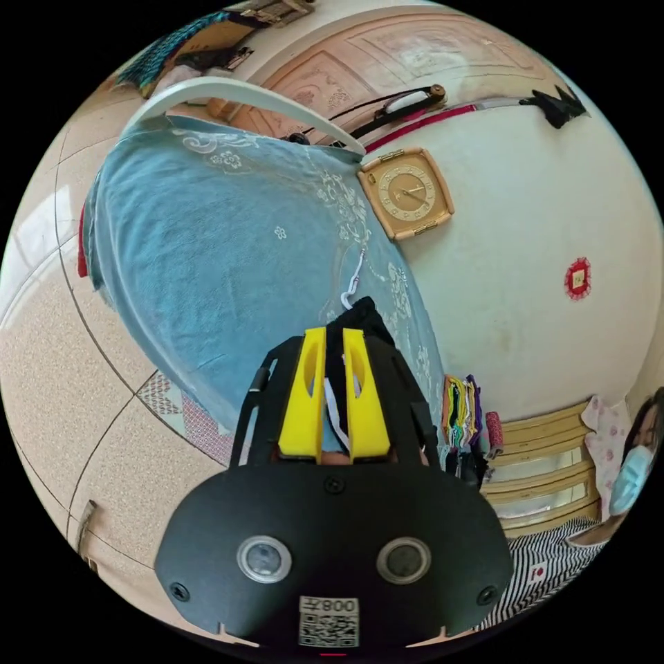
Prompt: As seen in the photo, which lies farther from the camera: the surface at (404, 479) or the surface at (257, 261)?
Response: The surface at (257, 261).

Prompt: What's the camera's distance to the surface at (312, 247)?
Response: 0.329 metres.

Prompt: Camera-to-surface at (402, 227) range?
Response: 0.755 metres.

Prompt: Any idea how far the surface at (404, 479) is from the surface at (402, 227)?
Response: 0.927 metres.

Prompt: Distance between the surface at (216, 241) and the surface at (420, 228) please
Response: 0.849 metres.

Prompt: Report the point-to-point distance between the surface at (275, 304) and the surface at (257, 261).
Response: 0.060 metres.

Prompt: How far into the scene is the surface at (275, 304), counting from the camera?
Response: 0.240 metres.

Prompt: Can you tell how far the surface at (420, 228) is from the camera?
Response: 0.738 metres.

